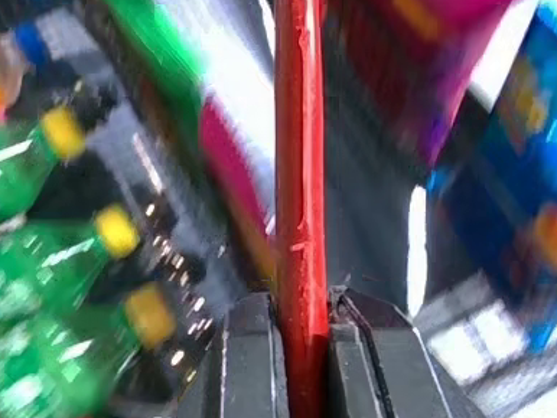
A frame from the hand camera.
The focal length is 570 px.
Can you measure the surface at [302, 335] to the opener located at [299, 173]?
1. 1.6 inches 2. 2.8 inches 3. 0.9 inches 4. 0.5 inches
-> 3.
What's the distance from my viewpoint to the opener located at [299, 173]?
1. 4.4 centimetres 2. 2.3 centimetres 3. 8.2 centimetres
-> 3.
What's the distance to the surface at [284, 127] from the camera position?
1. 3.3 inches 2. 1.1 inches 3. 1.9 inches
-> 1.
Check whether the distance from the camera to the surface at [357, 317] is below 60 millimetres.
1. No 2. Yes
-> 1.
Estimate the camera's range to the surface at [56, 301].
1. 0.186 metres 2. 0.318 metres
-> 2.
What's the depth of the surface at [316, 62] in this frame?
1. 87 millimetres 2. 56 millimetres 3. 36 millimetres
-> 1.
